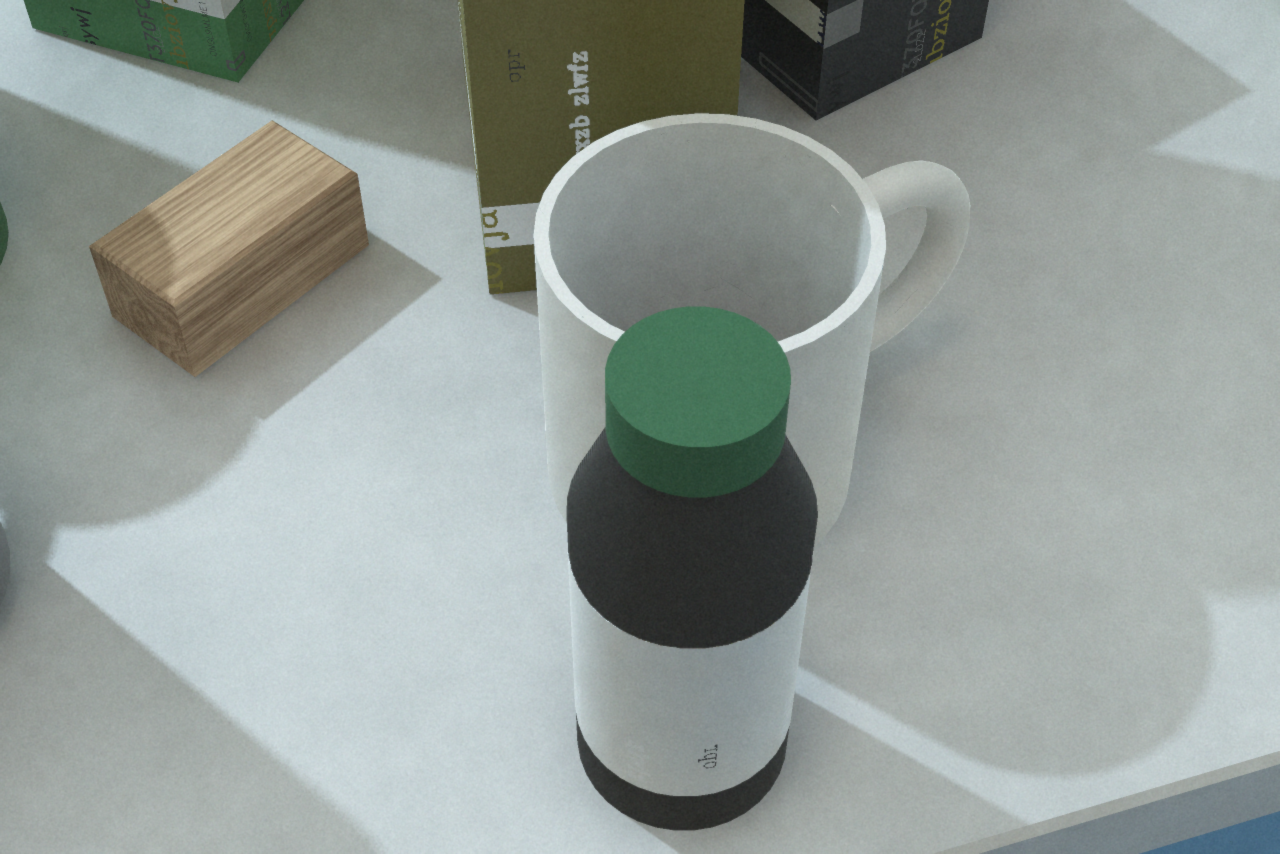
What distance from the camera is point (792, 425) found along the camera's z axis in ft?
1.192

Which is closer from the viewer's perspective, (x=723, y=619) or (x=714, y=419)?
(x=714, y=419)

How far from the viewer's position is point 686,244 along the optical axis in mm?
413

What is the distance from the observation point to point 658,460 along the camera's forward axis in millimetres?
283

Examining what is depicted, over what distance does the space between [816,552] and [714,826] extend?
0.239ft

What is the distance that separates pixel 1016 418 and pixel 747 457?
0.547 ft

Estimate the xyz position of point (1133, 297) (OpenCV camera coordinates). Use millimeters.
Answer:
(126, -33, 458)

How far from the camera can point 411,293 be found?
18.04 inches

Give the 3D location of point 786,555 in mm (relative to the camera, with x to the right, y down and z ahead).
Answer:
(25, 22, 304)

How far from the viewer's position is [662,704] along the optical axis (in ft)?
1.068

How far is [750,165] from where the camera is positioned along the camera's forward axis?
1.288 feet

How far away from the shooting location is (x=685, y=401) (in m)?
0.284

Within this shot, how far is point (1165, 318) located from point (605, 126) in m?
0.152

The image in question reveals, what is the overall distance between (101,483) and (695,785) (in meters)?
0.164

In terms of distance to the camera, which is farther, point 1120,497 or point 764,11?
point 764,11

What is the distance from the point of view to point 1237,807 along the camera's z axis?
388 millimetres

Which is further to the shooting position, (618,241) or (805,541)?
(618,241)
